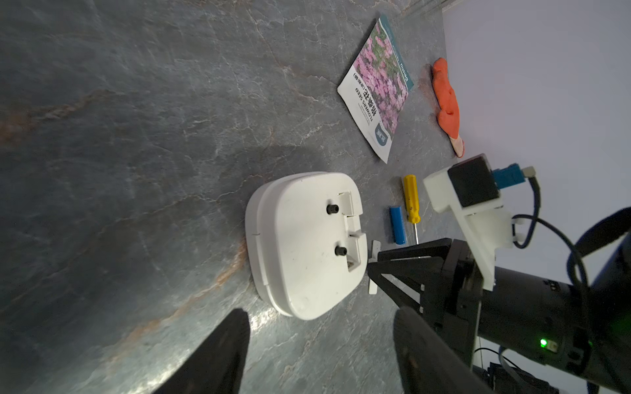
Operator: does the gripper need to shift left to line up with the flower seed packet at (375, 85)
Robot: No
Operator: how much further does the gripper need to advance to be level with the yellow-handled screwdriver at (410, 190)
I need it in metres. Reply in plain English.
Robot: The axial distance from the jaws to the yellow-handled screwdriver at (410, 190) is 0.226m.
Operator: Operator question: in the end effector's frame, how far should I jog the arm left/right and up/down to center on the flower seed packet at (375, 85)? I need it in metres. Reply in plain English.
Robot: Aligning the claw with the flower seed packet at (375, 85) in the end effector's frame takes 0.071m right and 0.077m up.
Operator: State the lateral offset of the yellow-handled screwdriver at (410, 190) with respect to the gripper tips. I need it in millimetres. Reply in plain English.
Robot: Lining my fingers up with the yellow-handled screwdriver at (410, 190) takes a sideways move of 134mm right.
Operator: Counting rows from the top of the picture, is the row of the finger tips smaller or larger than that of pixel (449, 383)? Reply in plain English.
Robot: The row number is smaller for the finger tips.
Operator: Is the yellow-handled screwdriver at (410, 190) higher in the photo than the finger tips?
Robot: Yes.
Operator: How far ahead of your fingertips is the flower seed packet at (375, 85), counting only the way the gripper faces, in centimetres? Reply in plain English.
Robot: The flower seed packet at (375, 85) lies ahead of the gripper tips, along the gripper axis, by 23.9cm.
